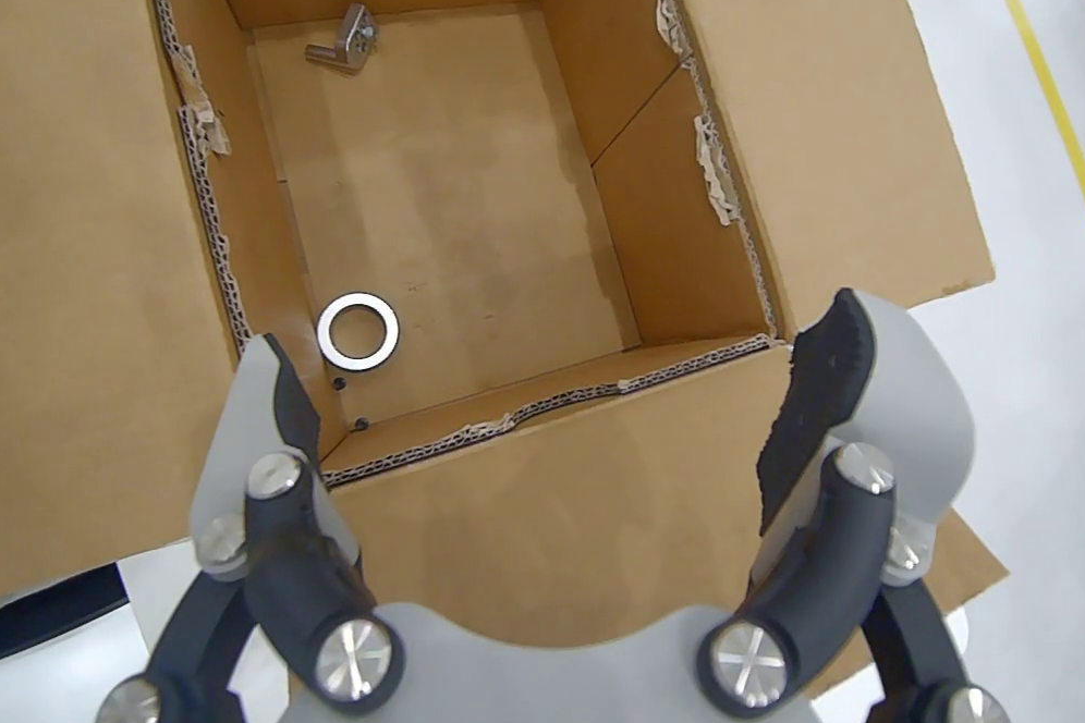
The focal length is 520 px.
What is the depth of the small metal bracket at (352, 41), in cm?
34.9
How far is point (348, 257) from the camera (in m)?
0.35
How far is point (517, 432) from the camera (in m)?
0.21
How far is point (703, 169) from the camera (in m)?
0.27
